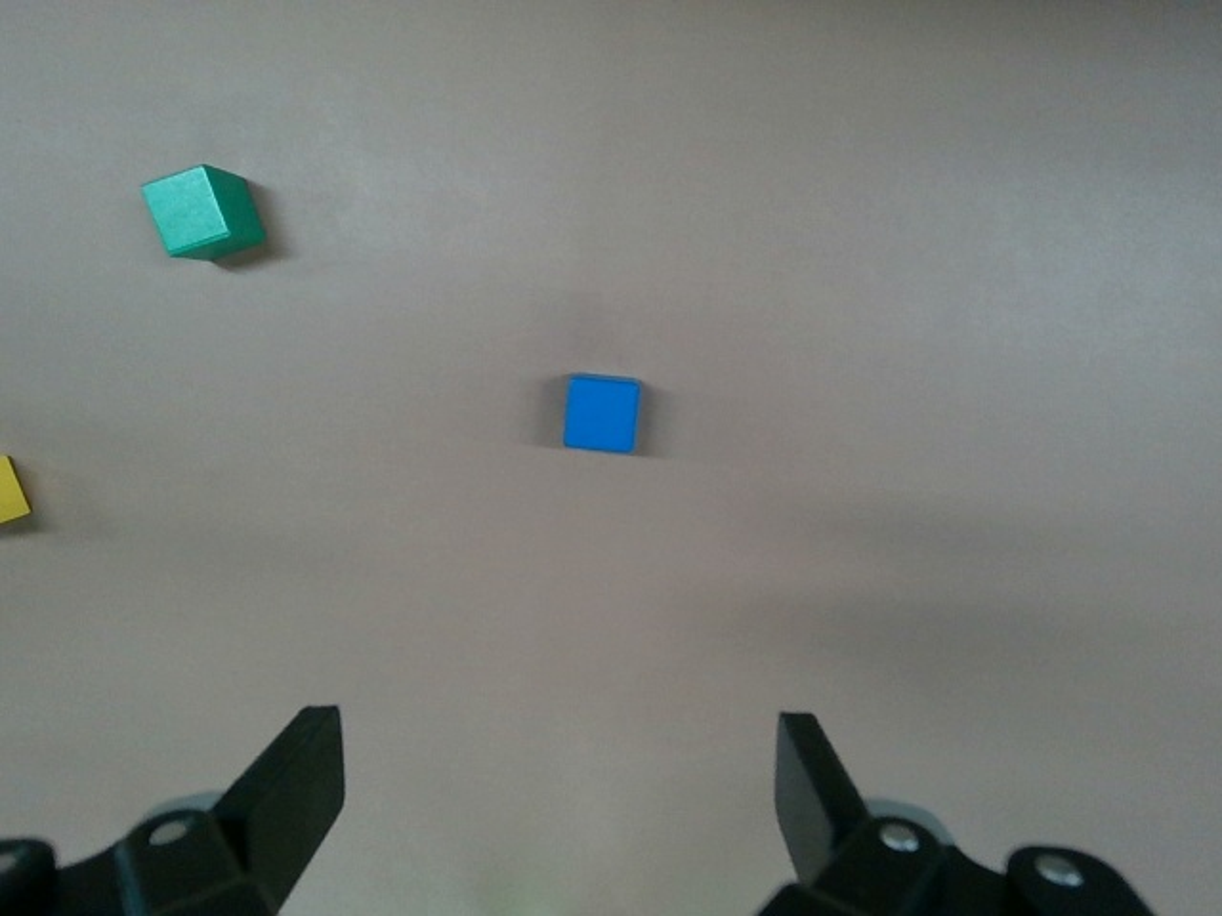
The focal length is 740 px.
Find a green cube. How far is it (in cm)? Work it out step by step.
Location: (199, 210)
Edges: (157, 229), (253, 197)
Size in the image = √((253 − 157)² + (229 − 197)²) = 101 px
Actual size ≈ 6.9 cm
Distance = focal length × actual size / size in the image = 740 × 6.9 / 101 = 50.6 cm
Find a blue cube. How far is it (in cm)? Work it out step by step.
Location: (602, 413)
Edges: (563, 410), (639, 417)
Size in the image = √((639 − 563)² + (417 − 410)²) = 76 px
Actual size ≈ 5.3 cm
Distance = focal length × actual size / size in the image = 740 × 5.3 / 76 = 51.6 cm
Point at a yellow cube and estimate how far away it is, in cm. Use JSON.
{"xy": [10, 491], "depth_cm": 57.7}
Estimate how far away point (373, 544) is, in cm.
59.3
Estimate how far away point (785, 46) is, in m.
0.51
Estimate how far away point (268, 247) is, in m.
0.55
